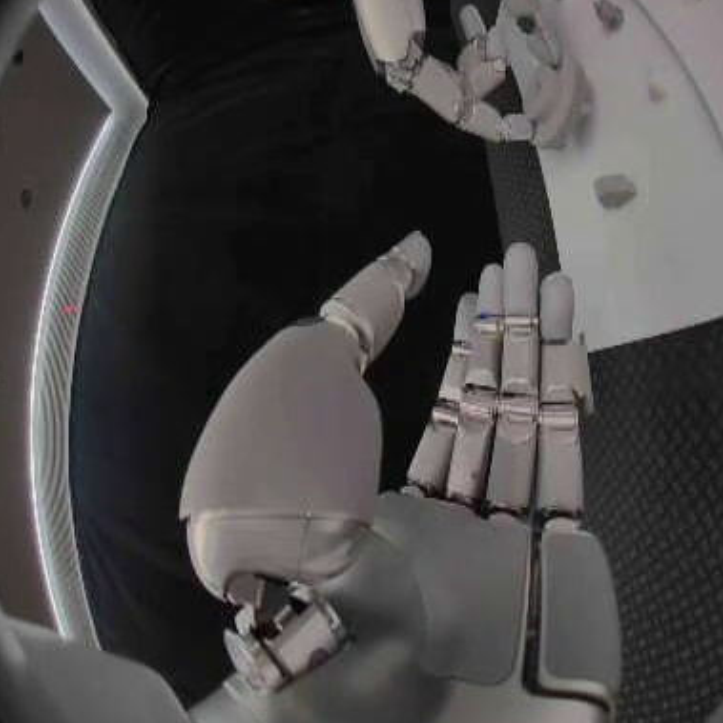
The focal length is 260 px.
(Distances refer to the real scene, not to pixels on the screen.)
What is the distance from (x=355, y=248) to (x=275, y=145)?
575 millimetres

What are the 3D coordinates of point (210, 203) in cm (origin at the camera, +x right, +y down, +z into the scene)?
(-60.3, -48.0, 84.8)

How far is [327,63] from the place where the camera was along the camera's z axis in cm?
86.5

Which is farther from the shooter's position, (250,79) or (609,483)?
(250,79)

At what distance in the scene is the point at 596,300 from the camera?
145 mm

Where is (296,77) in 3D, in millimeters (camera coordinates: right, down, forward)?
(-339, -1045, 899)

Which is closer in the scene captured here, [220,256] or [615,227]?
[615,227]

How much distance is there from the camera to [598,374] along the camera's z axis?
0.150 metres

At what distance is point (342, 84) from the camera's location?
2.685 feet

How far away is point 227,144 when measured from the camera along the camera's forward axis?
91.0 cm

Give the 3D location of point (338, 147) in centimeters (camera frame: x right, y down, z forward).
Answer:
(-9.1, -57.3, 75.3)

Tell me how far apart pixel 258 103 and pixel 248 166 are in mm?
336

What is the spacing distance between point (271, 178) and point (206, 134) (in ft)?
1.804

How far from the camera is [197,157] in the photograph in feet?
3.014

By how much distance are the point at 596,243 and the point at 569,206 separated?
4.5 centimetres

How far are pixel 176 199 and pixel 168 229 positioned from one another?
0.142 metres

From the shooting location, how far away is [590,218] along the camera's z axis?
0.139 m

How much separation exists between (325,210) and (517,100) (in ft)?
1.979

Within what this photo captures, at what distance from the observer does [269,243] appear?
29.94 inches

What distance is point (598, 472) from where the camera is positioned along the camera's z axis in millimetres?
145
